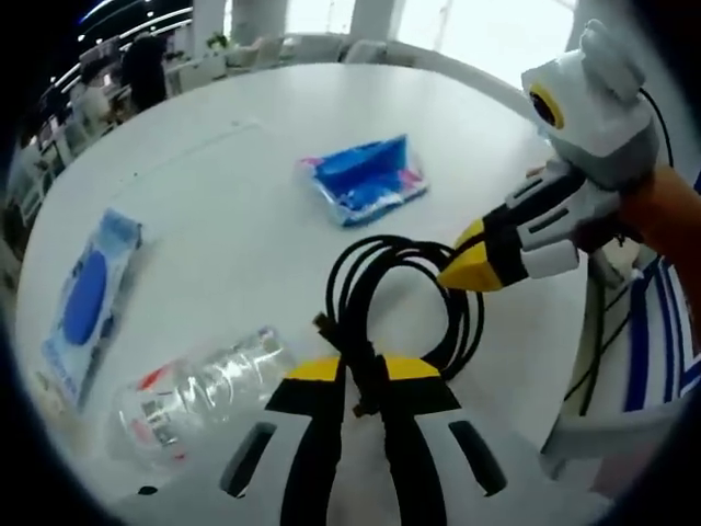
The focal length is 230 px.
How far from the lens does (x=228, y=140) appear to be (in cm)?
28.2

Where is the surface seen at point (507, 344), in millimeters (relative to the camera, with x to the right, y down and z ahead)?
(130, 78, 164)

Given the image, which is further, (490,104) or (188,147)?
(490,104)

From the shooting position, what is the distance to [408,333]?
0.531 feet

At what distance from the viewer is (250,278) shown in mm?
167

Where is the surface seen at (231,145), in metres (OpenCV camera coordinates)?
(-0.188, -0.162, 0.275)

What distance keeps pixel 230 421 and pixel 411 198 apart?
0.27m

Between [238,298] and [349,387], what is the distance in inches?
4.03

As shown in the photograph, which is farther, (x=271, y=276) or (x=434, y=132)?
(x=434, y=132)

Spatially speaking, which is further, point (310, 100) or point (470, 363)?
point (310, 100)

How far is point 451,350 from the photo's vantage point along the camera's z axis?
148mm

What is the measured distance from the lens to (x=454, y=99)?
69.4 centimetres

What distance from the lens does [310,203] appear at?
0.734ft

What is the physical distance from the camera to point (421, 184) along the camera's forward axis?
0.26 m

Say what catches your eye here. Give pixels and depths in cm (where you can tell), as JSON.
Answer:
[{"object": "flat blue wipes pack", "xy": [88, 301]}, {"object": "clear plastic bottle", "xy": [197, 389]}, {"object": "coiled black cable", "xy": [394, 296]}, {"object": "white table", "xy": [219, 186], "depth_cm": 22.1}, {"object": "crumpled blue packet", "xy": [362, 181], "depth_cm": 23.4}]

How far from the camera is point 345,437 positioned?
0.11m

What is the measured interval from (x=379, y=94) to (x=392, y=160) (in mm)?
405

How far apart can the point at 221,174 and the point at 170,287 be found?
153 millimetres
